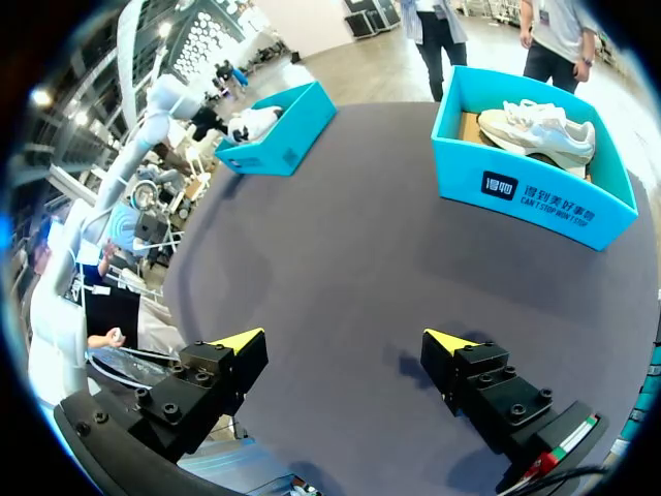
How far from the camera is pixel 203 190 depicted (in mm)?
1948

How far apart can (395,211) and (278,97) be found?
658 millimetres

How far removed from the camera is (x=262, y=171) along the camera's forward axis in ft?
2.063

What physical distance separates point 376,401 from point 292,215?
0.438 meters

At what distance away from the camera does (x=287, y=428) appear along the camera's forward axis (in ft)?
1.054

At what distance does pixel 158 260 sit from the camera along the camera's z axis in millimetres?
2521

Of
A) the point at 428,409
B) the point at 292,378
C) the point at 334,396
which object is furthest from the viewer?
the point at 292,378

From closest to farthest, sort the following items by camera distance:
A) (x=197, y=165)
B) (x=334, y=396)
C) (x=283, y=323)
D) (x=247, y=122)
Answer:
1. (x=334, y=396)
2. (x=283, y=323)
3. (x=247, y=122)
4. (x=197, y=165)

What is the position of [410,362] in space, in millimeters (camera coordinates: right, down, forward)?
(100, 165, 293)

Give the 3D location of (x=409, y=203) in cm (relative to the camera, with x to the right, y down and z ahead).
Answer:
(12.2, -9.7, 39.3)

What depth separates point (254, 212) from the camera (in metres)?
0.593

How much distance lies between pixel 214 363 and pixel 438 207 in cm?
39.4

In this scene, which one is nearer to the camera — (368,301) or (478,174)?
(478,174)

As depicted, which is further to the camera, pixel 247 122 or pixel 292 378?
pixel 247 122

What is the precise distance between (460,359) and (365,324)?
0.286 meters

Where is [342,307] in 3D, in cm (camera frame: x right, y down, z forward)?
(-0.5, 9.4, 37.6)

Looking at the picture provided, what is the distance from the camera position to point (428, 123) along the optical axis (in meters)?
0.449

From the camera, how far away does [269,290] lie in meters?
0.461

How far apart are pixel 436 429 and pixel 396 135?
2.011 ft

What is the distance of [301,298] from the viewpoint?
1.371 ft

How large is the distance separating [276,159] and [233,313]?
0.418 meters

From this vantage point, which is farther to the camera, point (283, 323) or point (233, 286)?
point (233, 286)

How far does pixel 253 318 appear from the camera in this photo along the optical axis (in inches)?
17.84
